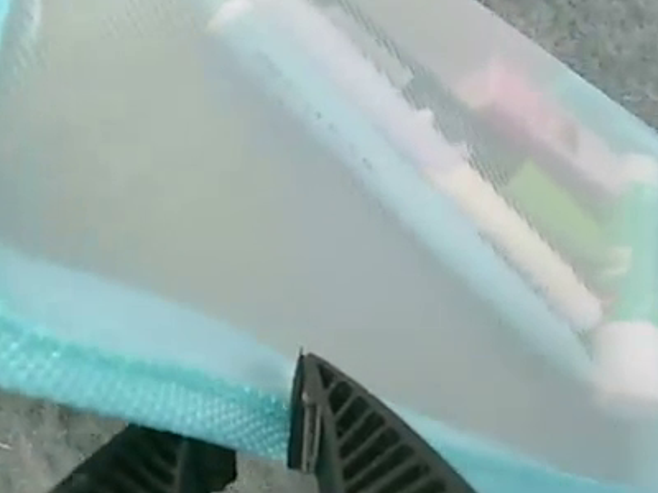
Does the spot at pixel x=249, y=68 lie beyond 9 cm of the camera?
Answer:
Yes.
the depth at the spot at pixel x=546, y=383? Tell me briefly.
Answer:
Estimated at 18.8 cm.
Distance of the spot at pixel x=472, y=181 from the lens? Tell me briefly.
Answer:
About 19.9 cm.
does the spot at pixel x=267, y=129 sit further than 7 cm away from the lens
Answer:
Yes.
